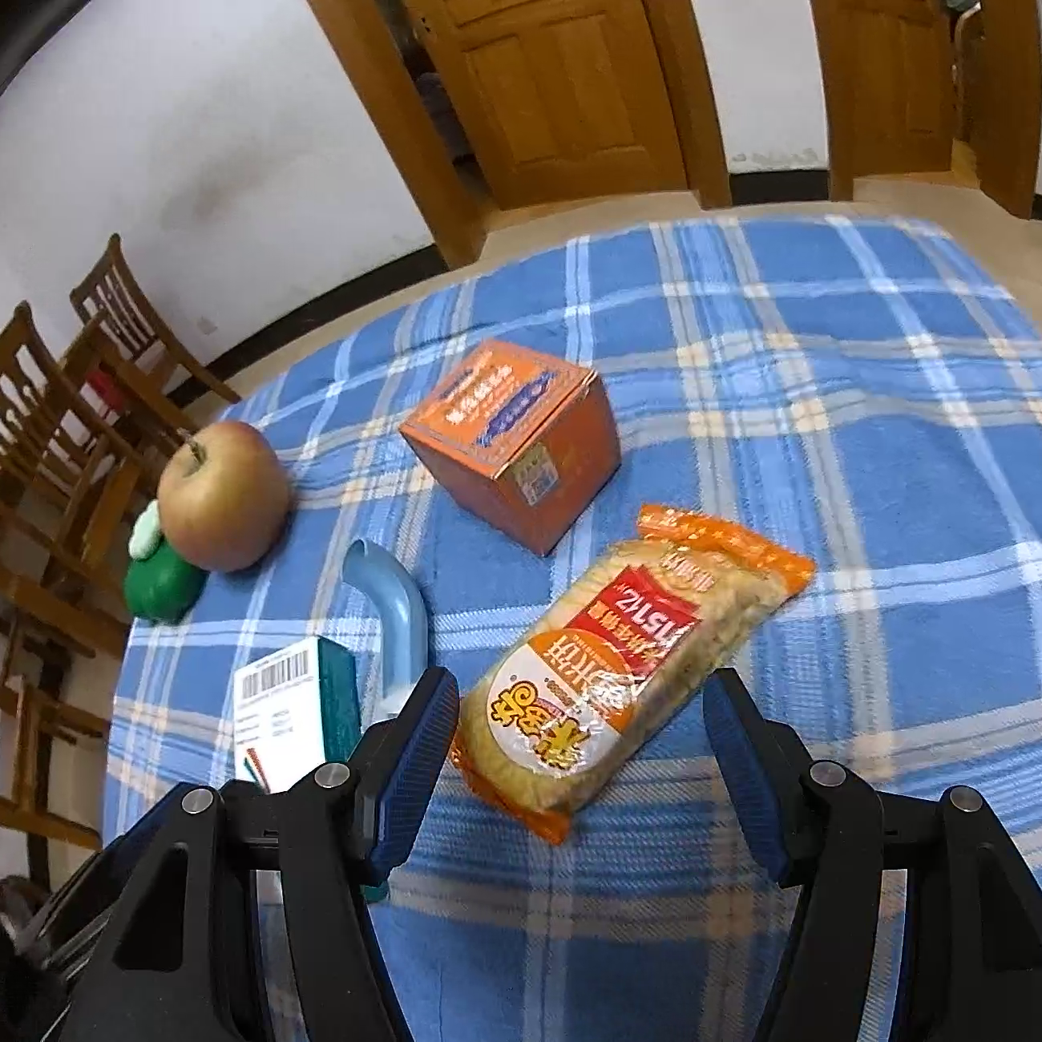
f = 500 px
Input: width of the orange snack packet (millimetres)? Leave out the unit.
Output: 41
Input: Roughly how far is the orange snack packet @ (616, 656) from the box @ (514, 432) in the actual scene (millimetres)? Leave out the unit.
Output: 63
